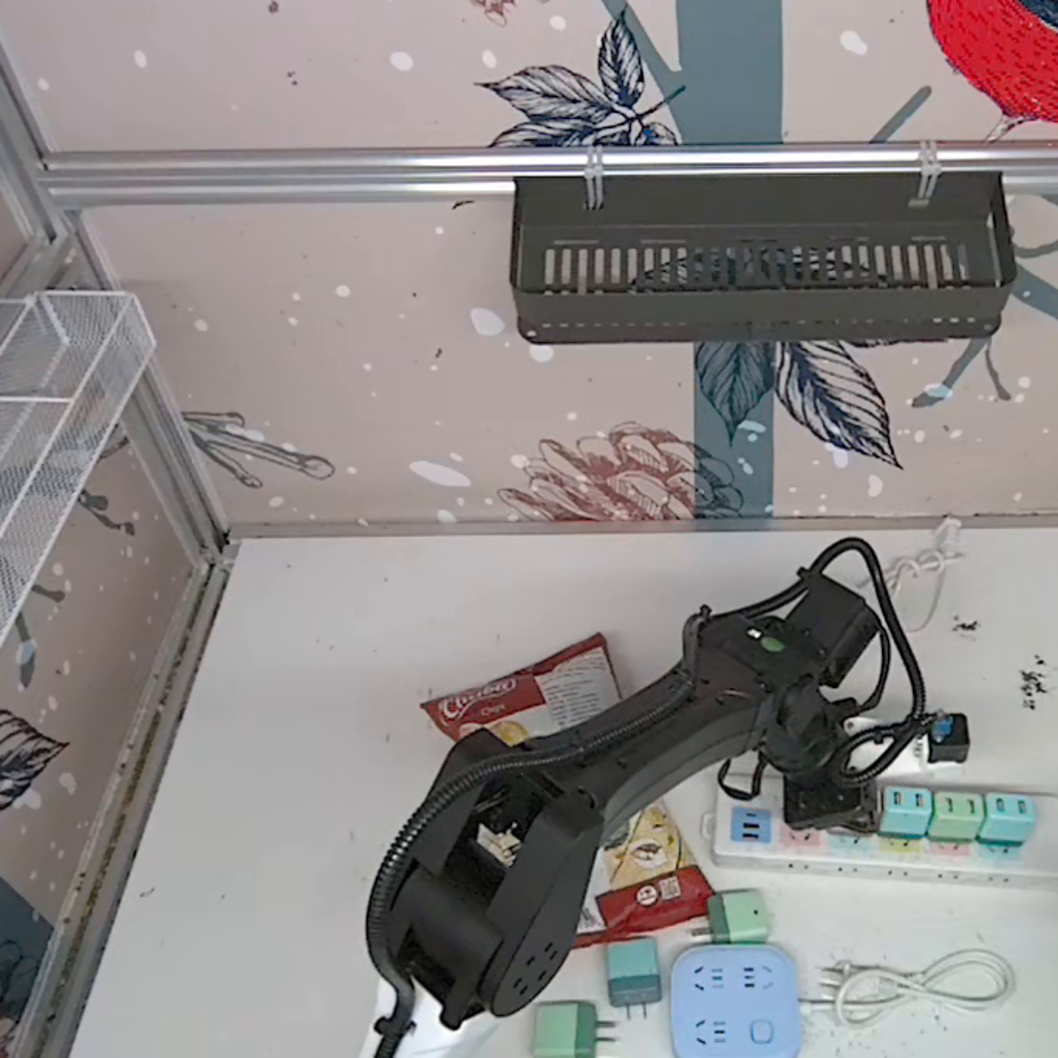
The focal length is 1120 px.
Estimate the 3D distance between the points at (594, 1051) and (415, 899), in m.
0.338
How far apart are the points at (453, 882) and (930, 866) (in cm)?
48.6
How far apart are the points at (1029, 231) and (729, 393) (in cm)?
32.4
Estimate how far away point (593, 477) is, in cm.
124.0
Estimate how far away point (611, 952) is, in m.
0.905
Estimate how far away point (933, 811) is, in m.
0.925
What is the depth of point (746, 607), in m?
0.809
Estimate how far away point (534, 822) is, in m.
0.611
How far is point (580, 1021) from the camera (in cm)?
86.3
